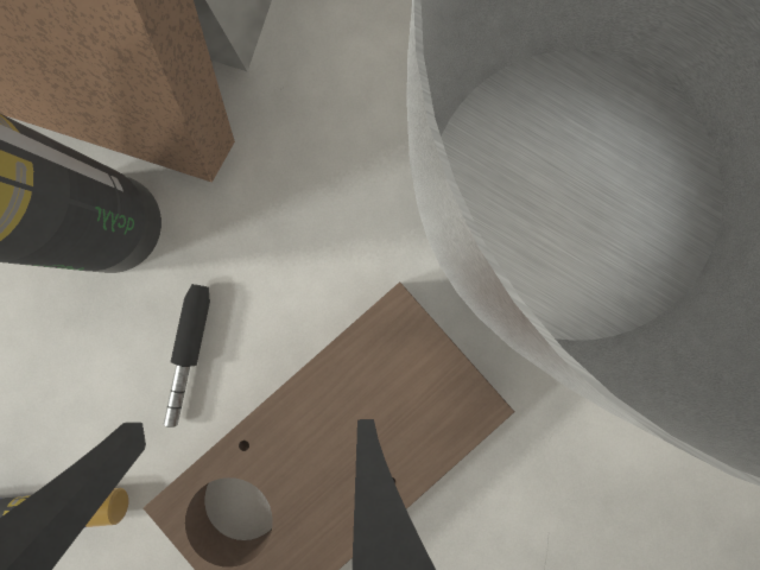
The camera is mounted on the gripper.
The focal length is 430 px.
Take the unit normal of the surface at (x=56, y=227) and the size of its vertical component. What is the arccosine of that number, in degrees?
About 90°.
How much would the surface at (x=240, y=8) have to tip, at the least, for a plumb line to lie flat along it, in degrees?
About 0°.
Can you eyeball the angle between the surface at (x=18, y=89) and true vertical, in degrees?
About 21°.
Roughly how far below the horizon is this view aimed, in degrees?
About 88°.
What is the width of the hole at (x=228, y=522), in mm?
About 38mm.
